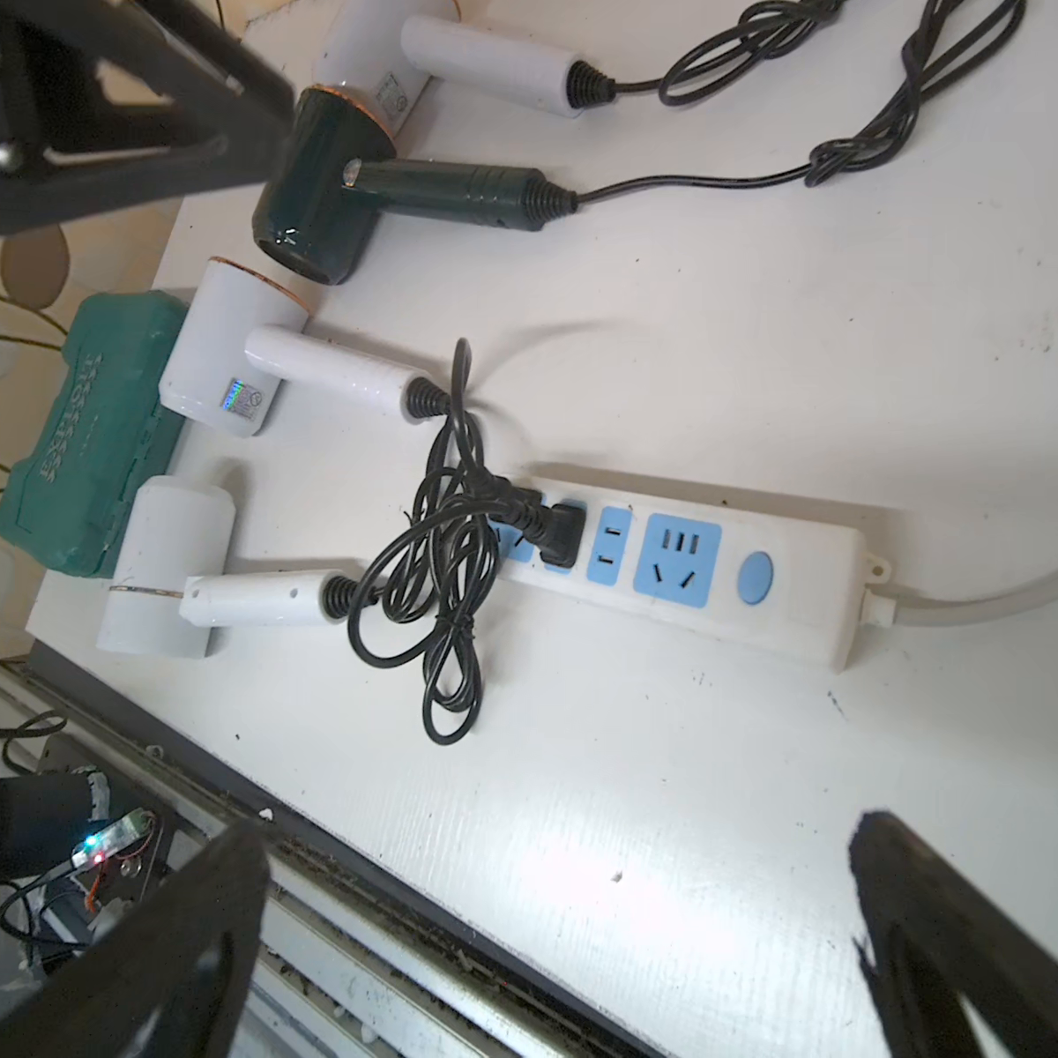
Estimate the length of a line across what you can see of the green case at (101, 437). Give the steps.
True span ≈ 23.6 cm
Opposite edges: (49, 567), (161, 293)
Apparent span = √((161 - 49)² + (567 - 293)²) = 296 px
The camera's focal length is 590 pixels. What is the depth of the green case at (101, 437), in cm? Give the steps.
Depth = focal length × true span / apparent span = 590 × 23.6 / 296 = 47.0 cm
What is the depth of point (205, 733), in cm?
41.6
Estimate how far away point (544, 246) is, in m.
0.365
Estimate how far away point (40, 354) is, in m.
0.622
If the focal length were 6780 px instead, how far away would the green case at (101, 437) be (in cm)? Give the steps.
Depth = focal length × true span / apparent span = 6780 × 23.6 / 296 = 540.6 cm
